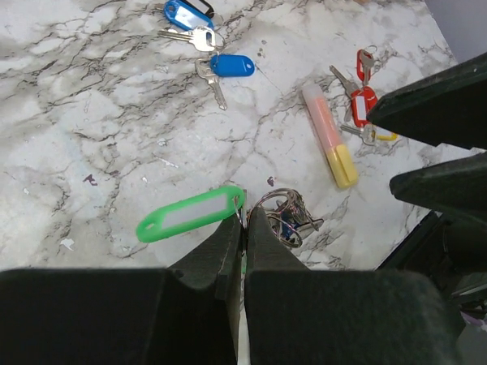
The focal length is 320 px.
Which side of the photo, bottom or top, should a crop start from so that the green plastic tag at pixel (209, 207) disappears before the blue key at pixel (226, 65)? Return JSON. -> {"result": "bottom"}
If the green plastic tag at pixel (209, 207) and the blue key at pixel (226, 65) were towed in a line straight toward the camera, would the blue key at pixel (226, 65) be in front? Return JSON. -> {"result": "no"}
